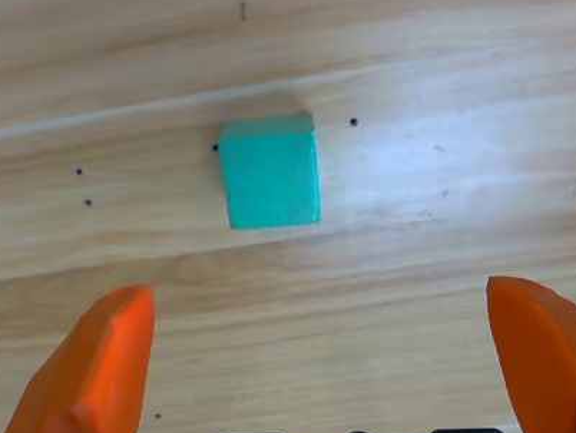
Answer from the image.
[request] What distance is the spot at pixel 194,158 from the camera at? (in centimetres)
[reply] 28.0
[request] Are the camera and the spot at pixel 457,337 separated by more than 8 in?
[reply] Yes.
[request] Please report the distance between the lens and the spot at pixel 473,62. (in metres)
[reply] 0.264
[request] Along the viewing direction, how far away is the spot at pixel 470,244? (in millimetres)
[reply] 293
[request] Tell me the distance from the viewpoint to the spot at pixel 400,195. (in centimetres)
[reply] 28.5
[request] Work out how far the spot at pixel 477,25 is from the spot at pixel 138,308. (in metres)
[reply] 0.208
